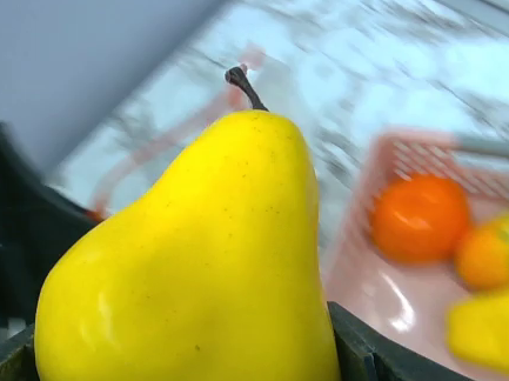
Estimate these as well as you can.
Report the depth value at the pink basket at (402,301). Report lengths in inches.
about 16.7 in

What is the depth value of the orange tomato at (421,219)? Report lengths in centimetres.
about 38.7 cm

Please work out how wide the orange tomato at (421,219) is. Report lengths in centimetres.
about 8.0 cm

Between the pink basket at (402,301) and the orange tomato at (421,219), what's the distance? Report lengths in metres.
about 0.082 m

